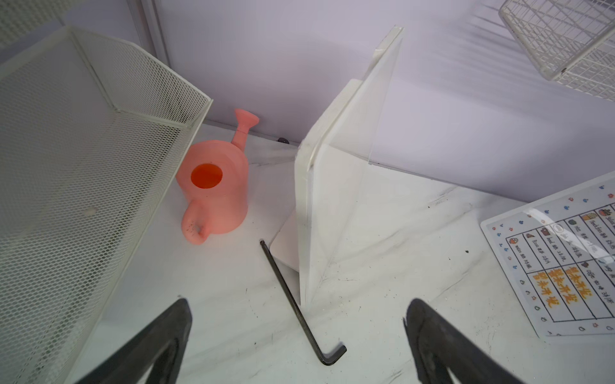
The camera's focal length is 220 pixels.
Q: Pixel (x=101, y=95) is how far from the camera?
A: 242 mm.
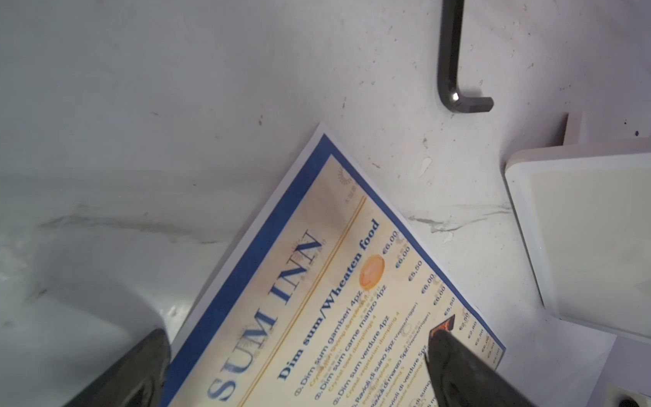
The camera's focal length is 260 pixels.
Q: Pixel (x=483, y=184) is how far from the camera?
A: 186 mm.
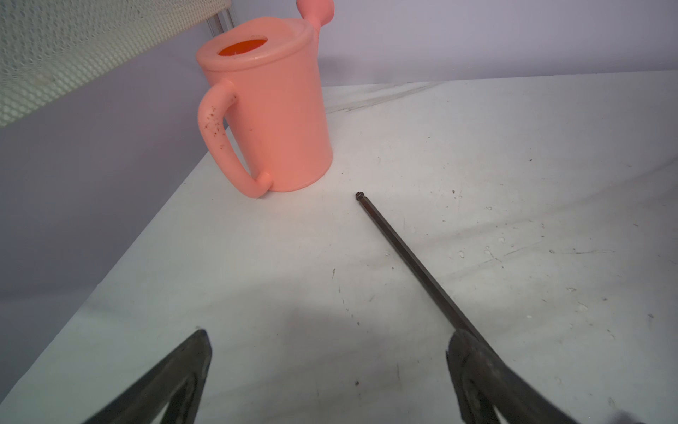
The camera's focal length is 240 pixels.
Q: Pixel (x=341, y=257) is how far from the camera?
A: 189 mm.
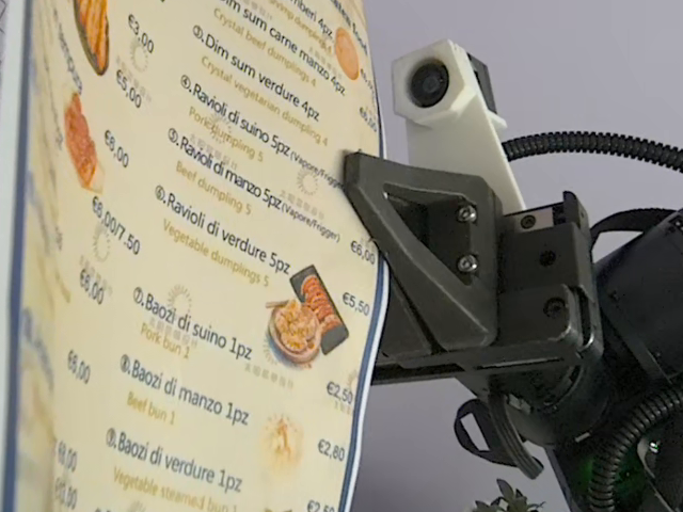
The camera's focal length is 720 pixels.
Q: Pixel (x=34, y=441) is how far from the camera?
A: 81 mm.
